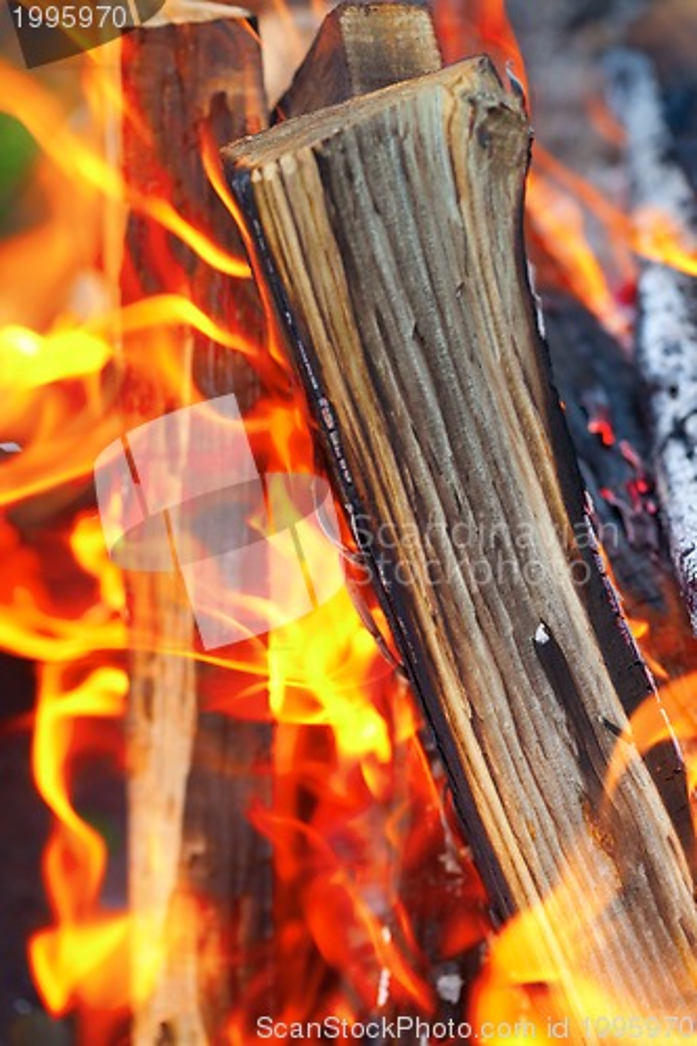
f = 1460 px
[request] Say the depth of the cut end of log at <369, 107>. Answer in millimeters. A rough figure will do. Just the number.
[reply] 432
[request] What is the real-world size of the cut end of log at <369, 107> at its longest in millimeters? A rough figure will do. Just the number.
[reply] 85
